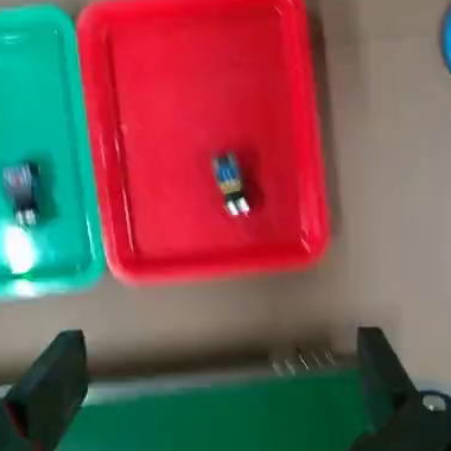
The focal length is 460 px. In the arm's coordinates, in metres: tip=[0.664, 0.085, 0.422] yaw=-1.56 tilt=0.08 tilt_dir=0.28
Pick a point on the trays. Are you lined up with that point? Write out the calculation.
Trays: pixel (303, 119)
Spot straight below the gripper: (252, 200)
Gap right in the image ≈ 0.061 m
Gap up in the image ≈ 0.096 m
Image right, in the arm's axes = (cos(yaw), sin(yaw)) = (cos(-1.56), sin(-1.56)) = (0.011, -1.000)
Image up, in the arm's axes = (-sin(yaw), cos(yaw)) = (1.000, 0.011)
Move = gap right · image right + gap up · image up = 0.061 · (0.011, -1.000) + 0.096 · (1.000, 0.011) = (0.097, -0.060) m
New position = tip + move = (0.664, 0.085) + (0.097, -0.060) = (0.761, 0.025) m
Length of the move = √(0.097² + (-0.060)²) = 0.114 m
Lined up (within 0.02 m)? 0.114 ≥ 0.02, so no
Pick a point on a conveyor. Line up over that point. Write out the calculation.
Conveyor: pixel (227, 411)
Spot straight below the gripper: (252, 200)
Gap right in the image ≈ -0.029 m
Gap up in the image ≈ -0.228 m
Image right, in the arm's axes = (cos(yaw), sin(yaw)) = (cos(-1.56), sin(-1.56)) = (0.011, -1.000)
Image up, in the arm's axes = (-sin(yaw), cos(yaw)) = (1.000, 0.011)
Move = gap right · image right + gap up · image up = -0.029 · (0.011, -1.000) + (-0.228) · (1.000, 0.011) = (-0.228, 0.026) m
New position = tip + move = (0.664, 0.085) + (-0.228, 0.026) = (0.436, 0.111) m
Length of the move = √((-0.228)² + 0.026²) = 0.229 m
Lined up before moving (within 0.02 m)? 0.229 ≥ 0.02, so no
